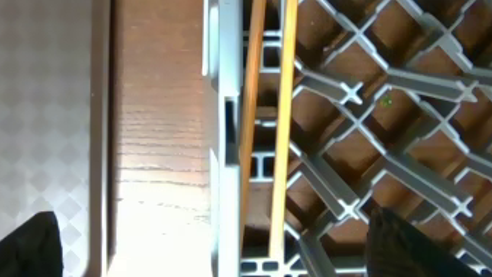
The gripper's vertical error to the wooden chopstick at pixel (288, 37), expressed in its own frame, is 22 millimeters down.
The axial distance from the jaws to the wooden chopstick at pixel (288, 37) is 187 millimeters.
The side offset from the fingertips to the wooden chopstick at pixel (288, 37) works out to 41 millimeters right.
